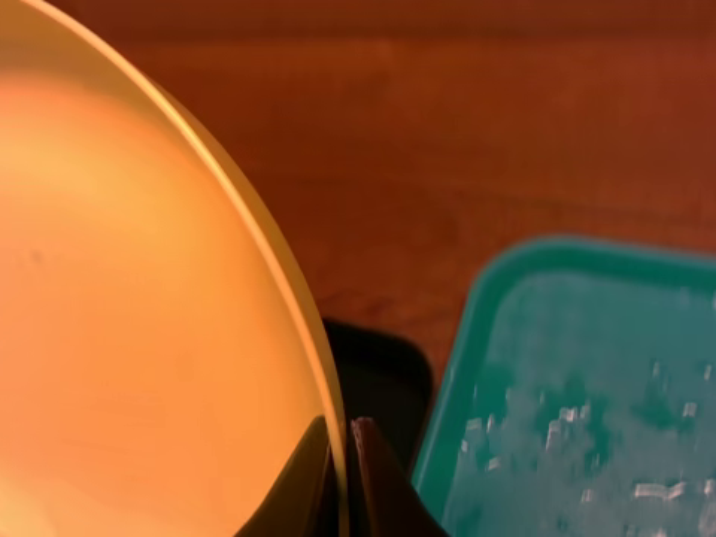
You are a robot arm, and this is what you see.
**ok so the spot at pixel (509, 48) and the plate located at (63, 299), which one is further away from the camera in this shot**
The spot at pixel (509, 48).

